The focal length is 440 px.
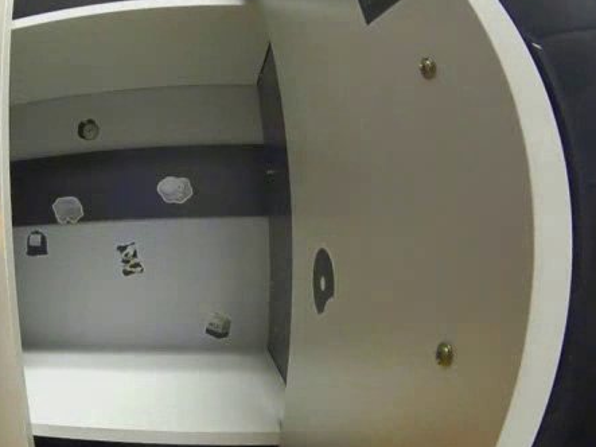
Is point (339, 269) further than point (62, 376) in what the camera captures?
No

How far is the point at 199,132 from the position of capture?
1.918 feet

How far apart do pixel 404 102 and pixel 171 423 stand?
1.064 ft

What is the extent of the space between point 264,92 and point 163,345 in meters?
0.417

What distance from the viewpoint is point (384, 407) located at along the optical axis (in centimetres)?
15.9

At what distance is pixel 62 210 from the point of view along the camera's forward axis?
0.532 metres

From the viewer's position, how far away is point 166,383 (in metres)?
0.412

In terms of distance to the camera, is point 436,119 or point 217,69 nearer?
point 436,119

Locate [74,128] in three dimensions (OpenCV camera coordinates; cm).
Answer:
(-29.9, -16.8, 54.8)

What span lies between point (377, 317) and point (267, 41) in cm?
40.9

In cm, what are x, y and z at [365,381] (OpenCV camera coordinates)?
(3.4, 7.5, 18.1)

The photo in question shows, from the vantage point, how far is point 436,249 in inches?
5.33

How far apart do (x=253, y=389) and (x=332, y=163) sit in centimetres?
29.4

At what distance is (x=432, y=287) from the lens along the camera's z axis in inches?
5.36

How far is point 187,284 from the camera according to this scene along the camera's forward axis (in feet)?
1.848

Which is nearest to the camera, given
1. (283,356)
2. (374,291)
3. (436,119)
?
(436,119)

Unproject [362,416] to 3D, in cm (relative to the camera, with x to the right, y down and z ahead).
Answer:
(3.6, 9.3, 17.7)

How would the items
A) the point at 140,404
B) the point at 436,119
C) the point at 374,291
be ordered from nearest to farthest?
1. the point at 436,119
2. the point at 374,291
3. the point at 140,404

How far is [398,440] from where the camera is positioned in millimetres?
139

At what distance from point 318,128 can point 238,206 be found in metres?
0.342

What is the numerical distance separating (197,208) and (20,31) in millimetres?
340

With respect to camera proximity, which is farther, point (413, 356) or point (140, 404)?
point (140, 404)

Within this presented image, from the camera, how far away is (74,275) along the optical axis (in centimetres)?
52.9
